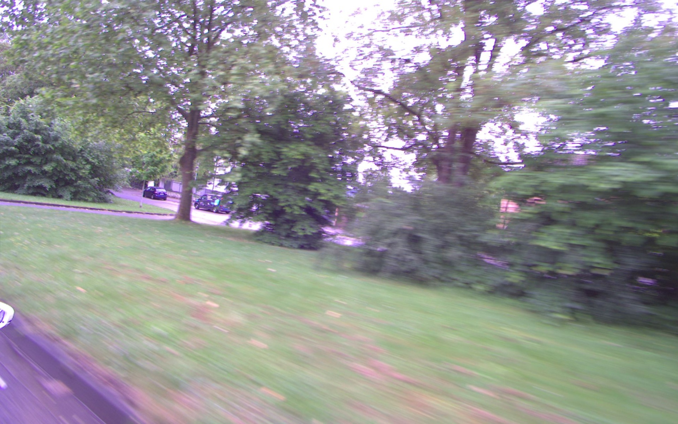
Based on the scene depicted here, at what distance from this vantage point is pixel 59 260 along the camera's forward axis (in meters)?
5.80

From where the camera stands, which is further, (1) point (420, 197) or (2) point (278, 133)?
(2) point (278, 133)

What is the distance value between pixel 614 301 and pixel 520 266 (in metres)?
2.25

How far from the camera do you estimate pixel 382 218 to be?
7.74m

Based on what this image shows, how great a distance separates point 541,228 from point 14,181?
103 ft

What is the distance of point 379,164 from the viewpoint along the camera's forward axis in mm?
19904

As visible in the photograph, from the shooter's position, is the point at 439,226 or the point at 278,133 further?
the point at 278,133

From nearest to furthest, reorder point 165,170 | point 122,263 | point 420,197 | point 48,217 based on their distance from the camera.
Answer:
point 122,263 < point 420,197 < point 48,217 < point 165,170

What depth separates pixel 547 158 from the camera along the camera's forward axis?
672 cm

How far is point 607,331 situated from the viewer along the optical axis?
5.31 metres

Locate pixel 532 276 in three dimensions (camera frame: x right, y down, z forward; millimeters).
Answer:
(3621, 994, 6564)

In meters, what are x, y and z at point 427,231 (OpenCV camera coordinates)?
(1.99, 0.23, 7.97)

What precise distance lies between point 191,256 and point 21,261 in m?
2.90

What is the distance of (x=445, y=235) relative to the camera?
829 cm

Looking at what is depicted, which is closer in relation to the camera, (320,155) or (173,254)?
(173,254)

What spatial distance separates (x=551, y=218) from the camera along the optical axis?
251 inches

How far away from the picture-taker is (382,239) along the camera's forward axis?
309 inches

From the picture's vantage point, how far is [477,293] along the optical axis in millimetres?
6946

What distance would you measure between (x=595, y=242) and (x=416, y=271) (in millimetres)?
3362

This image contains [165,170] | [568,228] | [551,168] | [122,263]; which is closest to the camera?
[568,228]

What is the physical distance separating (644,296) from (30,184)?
31.6m

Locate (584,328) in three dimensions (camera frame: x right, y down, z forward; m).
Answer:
(3.85, 1.61, 5.50)

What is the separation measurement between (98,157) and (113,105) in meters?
16.5
